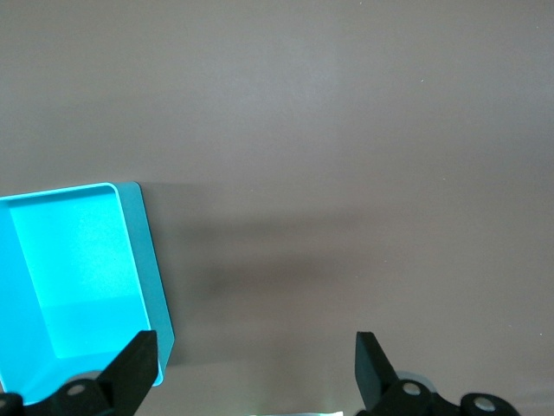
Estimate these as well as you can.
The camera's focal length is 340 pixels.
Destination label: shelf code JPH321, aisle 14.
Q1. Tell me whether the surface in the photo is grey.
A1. Yes, the surface is grey.

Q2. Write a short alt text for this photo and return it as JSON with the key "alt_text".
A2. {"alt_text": "An empty bright blue bin on a plain grey surface, with two black gripper fingers at the bottom of the view."}

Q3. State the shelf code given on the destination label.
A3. The shelf code is JPH321.

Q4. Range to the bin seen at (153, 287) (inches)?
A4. 21.2 inches

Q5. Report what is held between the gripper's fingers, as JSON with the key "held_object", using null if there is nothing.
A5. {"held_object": null}

